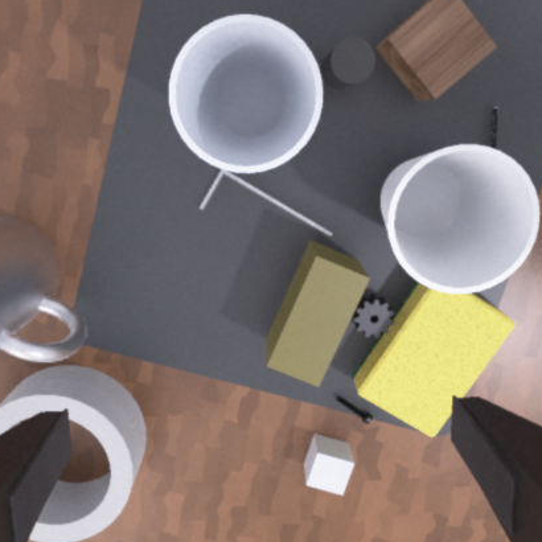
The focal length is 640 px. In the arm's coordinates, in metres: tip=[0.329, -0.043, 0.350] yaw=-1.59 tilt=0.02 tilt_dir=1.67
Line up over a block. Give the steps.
Block: at (315, 313)
Spot straight below the gripper: (263, 208)
Gap right in the image ~ 0.029 m
Gap up in the image ~ -0.056 m
Image right, in the arm's axes = (cos(yaw), sin(yaw)) = (cos(-1.59), sin(-1.59)) = (-0.019, -1.000)
Image up, in the arm's axes = (-sin(yaw), cos(yaw)) = (1.000, -0.019)
Move = gap right * image right + gap up * image up = 0.029 * (-0.019, -1.000) + (-0.056) * (1.000, -0.019) = (-0.057, -0.028) m
Goal = tip + move = (0.329, -0.043) + (-0.057, -0.028) = (0.272, -0.071) m
Distance to move = sqrt((-0.057)**2 + (-0.028)**2) = 0.064 m
Already lined up (within 0.02 m)? 0.064 >= 0.02, so no
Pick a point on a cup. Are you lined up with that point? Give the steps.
Cup: at (245, 93)
Spot straight below the gripper: (263, 208)
Gap right in the image ~ -0.009 m
Gap up in the image ~ 0.073 m
Image right, in the arm's axes = (cos(yaw), sin(yaw)) = (cos(-1.59), sin(-1.59)) = (-0.019, -1.000)
Image up, in the arm's axes = (-sin(yaw), cos(yaw)) = (1.000, -0.019)
Move = gap right * image right + gap up * image up = -0.009 * (-0.019, -1.000) + 0.073 * (1.000, -0.019) = (0.073, 0.008) m
Goal = tip + move = (0.329, -0.043) + (0.073, 0.008) = (0.402, -0.035) m
Distance to move = sqrt(0.073**2 + 0.008**2) = 0.073 m
Lined up (within 0.02 m)? 0.073 >= 0.02, so no
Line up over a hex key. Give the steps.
Hex key: at (262, 194)
Spot straight below the gripper: (263, 208)
Gap right in the image ~ -0.001 m
Gap up in the image ~ 0.009 m
Image right, in the arm's axes = (cos(yaw), sin(yaw)) = (cos(-1.59), sin(-1.59)) = (-0.019, -1.000)
Image up, in the arm's axes = (-sin(yaw), cos(yaw)) = (1.000, -0.019)
Move = gap right * image right + gap up * image up = -0.001 * (-0.019, -1.000) + 0.009 * (1.000, -0.019) = (0.009, 0.001) m
Goal = tip + move = (0.329, -0.043) + (0.009, 0.001) = (0.338, -0.042) m
Distance to move = sqrt(0.009**2 + 0.001**2) = 0.009 m
Already lined up (within 0.02 m)? 0.009 < 0.02, so yes
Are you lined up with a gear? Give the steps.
Gear: at (373, 316)
Spot straight below the gripper: (263, 208)
Gap right in the image ~ 0.071 m
Gap up in the image ~ -0.075 m
Image right, in the arm's axes = (cos(yaw), sin(yaw)) = (cos(-1.59), sin(-1.59)) = (-0.019, -1.000)
Image up, in the arm's axes = (-sin(yaw), cos(yaw)) = (1.000, -0.019)
Move = gap right * image right + gap up * image up = 0.071 * (-0.019, -1.000) + (-0.075) * (1.000, -0.019) = (-0.076, -0.070) m
Goal = tip + move = (0.329, -0.043) + (-0.076, -0.070) = (0.253, -0.113) m
Distance to move = sqrt((-0.076)**2 + (-0.070)**2) = 0.103 m
Lined up (within 0.02 m)? 0.103 >= 0.02, so no
